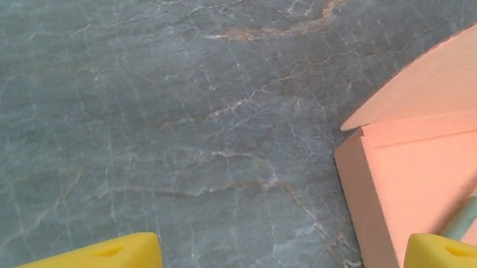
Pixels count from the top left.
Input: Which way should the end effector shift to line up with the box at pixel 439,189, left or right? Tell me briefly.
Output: Right, that's it.
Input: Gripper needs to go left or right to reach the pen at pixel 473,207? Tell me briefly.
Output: That's right.
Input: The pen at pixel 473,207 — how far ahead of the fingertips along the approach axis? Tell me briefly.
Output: 12.5 centimetres or so.
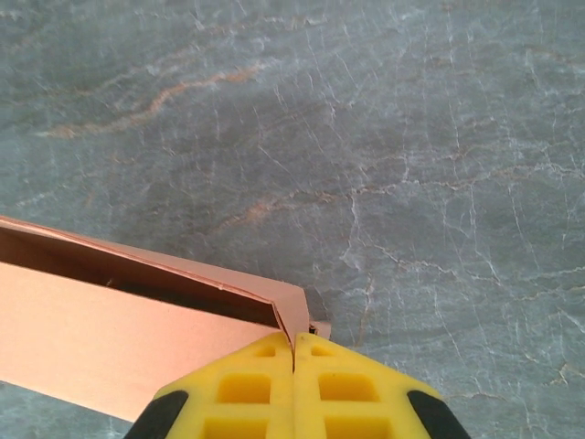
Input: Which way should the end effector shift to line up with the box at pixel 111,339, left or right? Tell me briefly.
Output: Left, that's it.
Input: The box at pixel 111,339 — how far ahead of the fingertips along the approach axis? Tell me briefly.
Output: 1.4 centimetres or so.
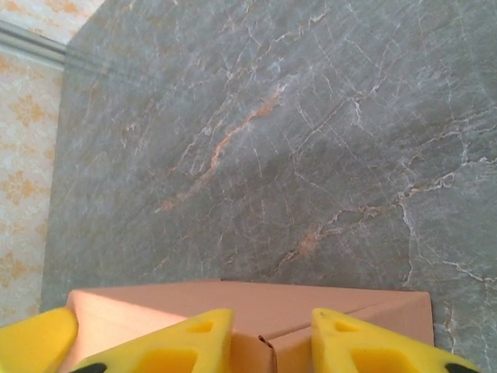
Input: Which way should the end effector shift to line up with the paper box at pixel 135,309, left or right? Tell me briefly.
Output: Left, that's it.
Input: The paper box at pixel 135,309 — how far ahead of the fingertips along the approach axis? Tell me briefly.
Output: 3.2 centimetres or so.
